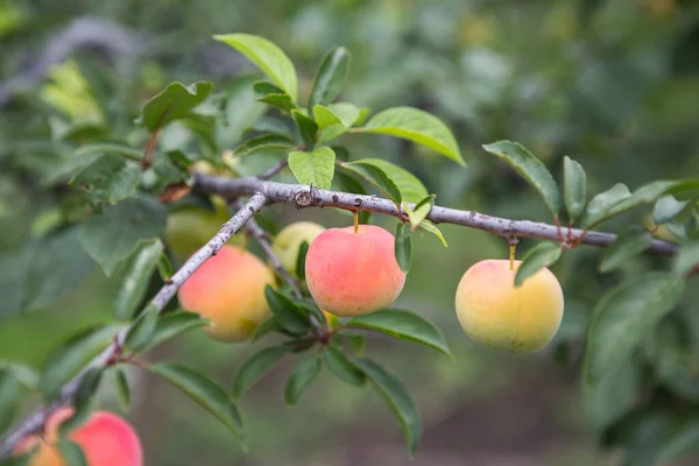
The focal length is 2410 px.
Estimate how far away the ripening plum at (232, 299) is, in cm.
101.5
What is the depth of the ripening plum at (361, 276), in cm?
94.8
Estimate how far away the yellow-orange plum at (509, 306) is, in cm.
95.1
